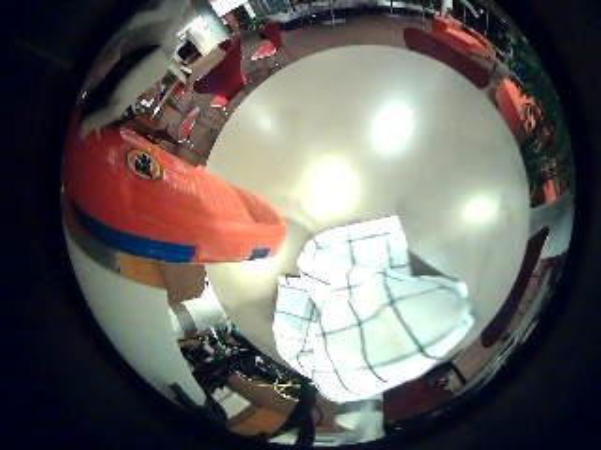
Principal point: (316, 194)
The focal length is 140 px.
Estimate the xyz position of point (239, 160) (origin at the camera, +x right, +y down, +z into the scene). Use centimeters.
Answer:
(-19.6, -6.5, 32.7)

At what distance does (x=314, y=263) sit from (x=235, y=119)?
0.465m

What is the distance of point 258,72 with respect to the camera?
80.22 inches

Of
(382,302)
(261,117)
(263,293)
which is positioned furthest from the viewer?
(261,117)

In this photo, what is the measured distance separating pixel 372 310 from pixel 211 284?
14.20 inches

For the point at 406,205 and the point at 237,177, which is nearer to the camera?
the point at 406,205

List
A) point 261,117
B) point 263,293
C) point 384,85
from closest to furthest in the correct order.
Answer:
1. point 263,293
2. point 384,85
3. point 261,117

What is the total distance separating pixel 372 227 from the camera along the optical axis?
20.9 centimetres

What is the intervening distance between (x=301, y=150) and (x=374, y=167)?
5.80 inches

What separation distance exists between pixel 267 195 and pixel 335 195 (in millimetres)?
134

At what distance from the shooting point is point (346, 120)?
0.282 meters

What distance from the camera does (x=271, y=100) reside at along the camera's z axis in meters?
0.372

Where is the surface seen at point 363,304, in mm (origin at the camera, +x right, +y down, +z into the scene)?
(50, 129, 120)

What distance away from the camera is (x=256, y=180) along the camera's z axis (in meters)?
0.293

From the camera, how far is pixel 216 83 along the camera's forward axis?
0.787 meters

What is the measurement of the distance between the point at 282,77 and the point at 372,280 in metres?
0.576

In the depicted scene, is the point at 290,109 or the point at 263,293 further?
the point at 290,109

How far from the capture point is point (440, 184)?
198 mm

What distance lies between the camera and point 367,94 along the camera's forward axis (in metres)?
0.291

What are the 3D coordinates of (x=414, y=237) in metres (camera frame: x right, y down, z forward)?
(0.152, 0.081, 0.189)

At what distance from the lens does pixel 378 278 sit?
14.9 centimetres

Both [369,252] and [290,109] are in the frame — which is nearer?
[369,252]

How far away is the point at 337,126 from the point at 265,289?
13.88 inches
